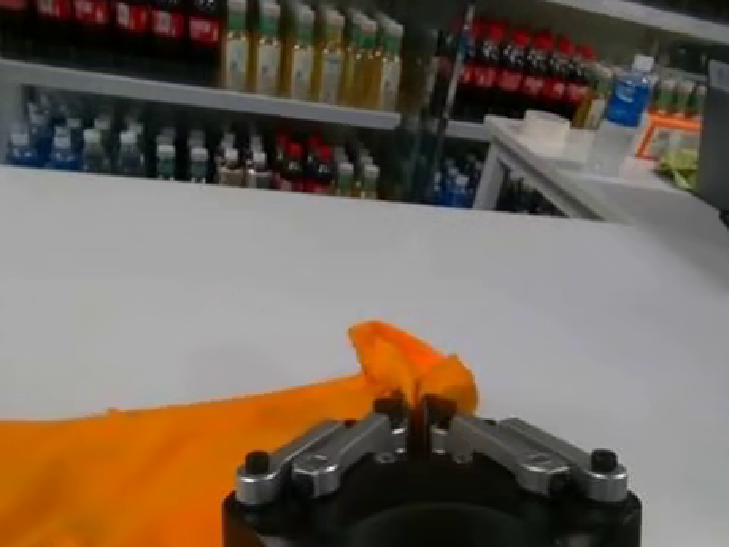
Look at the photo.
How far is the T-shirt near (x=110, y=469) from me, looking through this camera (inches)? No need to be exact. 10
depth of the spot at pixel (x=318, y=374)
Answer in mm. 347
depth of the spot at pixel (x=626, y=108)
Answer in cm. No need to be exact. 89
